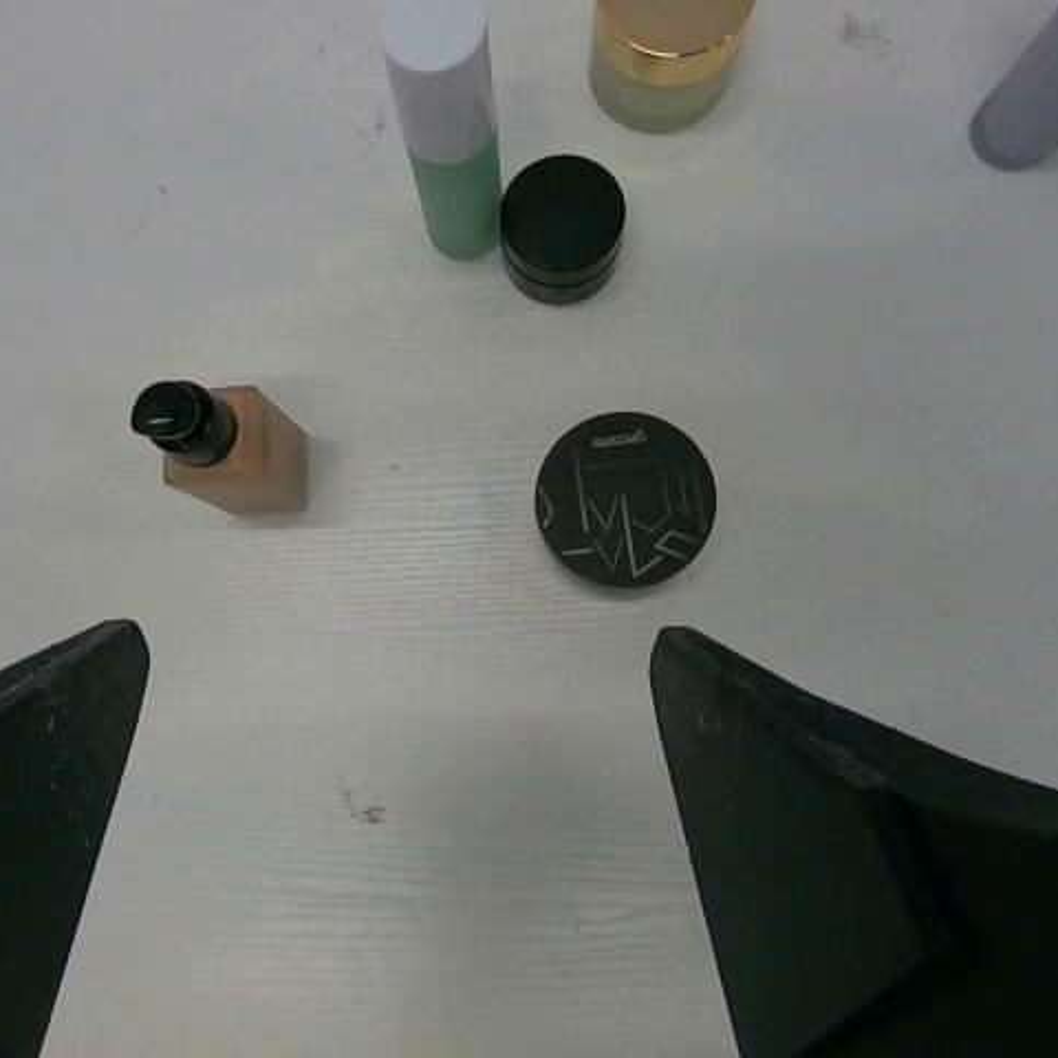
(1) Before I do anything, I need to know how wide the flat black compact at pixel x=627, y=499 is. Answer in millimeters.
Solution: 61 millimeters
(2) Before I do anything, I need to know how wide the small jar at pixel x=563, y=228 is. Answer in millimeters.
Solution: 43 millimeters
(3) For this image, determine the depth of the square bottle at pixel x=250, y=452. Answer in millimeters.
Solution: 274 millimeters
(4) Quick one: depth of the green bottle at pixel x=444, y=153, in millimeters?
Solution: 267 millimeters
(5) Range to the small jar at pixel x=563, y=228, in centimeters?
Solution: 30 centimeters
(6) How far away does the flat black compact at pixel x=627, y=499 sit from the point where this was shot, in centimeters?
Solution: 29 centimeters
